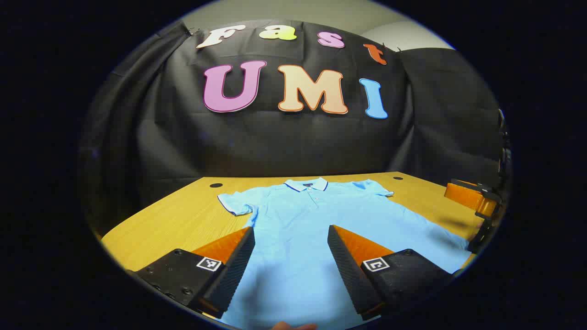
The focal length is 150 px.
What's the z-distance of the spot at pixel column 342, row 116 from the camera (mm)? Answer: 631 mm
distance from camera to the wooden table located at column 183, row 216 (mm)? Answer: 266 mm
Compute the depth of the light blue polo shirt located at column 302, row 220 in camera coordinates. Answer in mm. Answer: 288 mm
